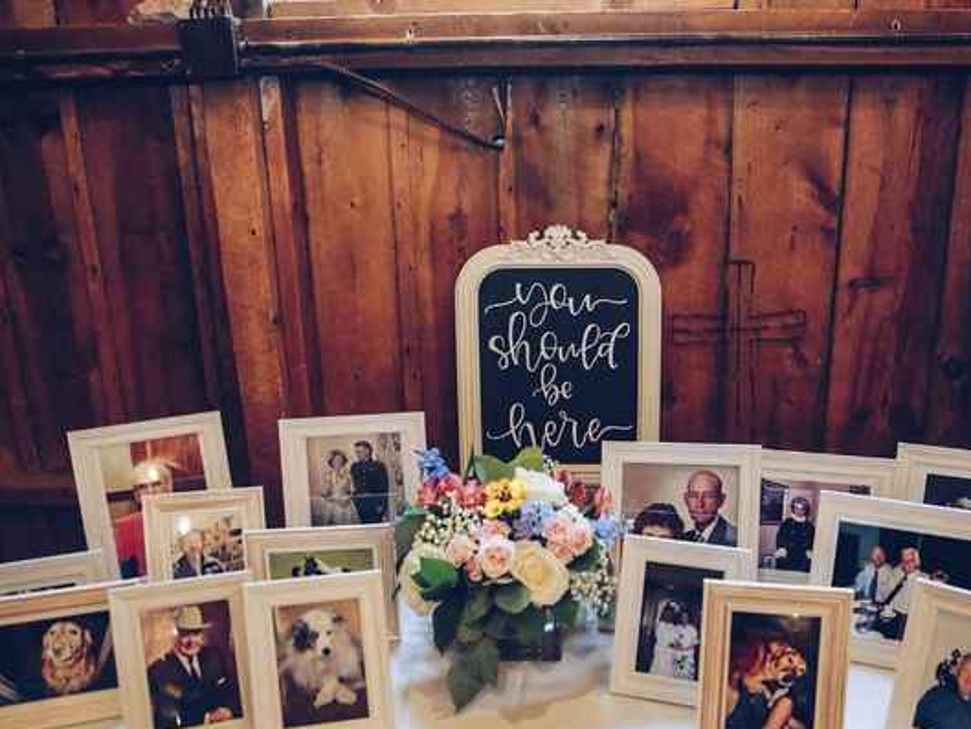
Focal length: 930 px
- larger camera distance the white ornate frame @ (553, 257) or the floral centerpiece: the white ornate frame
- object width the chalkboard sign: 27 centimetres
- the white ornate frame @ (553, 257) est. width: 27 centimetres
